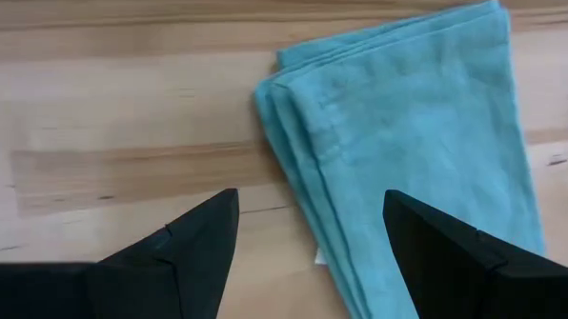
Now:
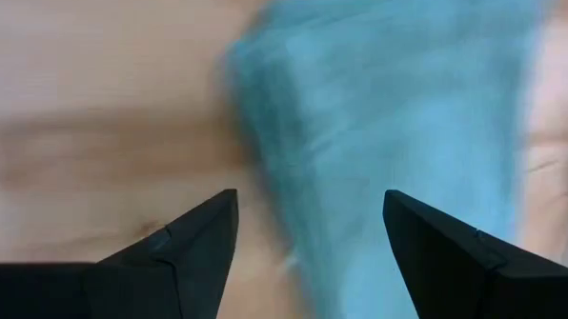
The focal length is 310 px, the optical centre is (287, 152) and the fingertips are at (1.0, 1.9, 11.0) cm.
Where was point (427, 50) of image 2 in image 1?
[416, 72]
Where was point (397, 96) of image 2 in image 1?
[396, 110]
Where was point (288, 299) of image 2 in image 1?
[321, 299]
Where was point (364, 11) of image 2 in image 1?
[358, 46]
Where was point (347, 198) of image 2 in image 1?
[363, 204]
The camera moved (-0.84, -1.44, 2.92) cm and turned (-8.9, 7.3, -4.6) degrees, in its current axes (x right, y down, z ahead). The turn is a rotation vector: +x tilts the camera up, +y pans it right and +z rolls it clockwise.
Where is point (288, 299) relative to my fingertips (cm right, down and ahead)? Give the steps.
In image 1: (321, 299)
Lens distortion: small
With the camera's turn undone = (321, 299) rotated by (8.9, -7.3, 4.6) degrees = (271, 244)
Parallax in y = 244 - 299 = -55 px
Pixels from centre = 244 - 152 = 92 px
Depth = (focal length * move down - pixels from centre * move ahead) / parallax = (310 * (-1.44) - 92 * 2.92) / (-55) = (-446.4 - 268.64) / (-55) = -715.04 / (-55) = 13.0 cm
Right of the camera = (x - centre x) * depth / focal length = (288 - 287) * 13.0 / 310 = 0.0 cm
Down from the camera = (y - centre y) * depth / focal length = (299 - 152) * 13.0 / 310 = 6.2 cm
From the fingertips = (right, down, depth) - fingertips = (0.0, 6.2, 13.0) - (1.0, 1.9, 11.0) = (-1.0, 4.3, 2.0) cm
Between the fingers? no
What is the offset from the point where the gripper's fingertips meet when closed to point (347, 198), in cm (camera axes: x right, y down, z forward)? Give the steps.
In image 1: (363, 204)
Lens distortion: small
With the camera's turn undone = (363, 204) rotated by (8.9, -7.3, 4.6) degrees = (319, 159)
Parallax in y = 159 - 198 = -39 px
Pixels from centre = 159 - 152 = 7 px
Depth = (focal length * move down - pixels from centre * move ahead) / parallax = (310 * (-1.44) - 7 * 2.92) / (-39) = (-446.4 - 20.44) / (-39) = -466.84 / (-39) = 12.0 cm
Right of the camera = (x - centre x) * depth / focal length = (347 - 287) * 12.0 / 310 = 2.3 cm
Down from the camera = (y - centre y) * depth / focal length = (198 - 152) * 12.0 / 310 = 1.8 cm
From the fingertips = (right, down, depth) - fingertips = (2.3, 1.8, 12.0) - (1.0, 1.9, 11.0) = (1.3, -0.1, 1.0) cm
Between the fingers? maybe
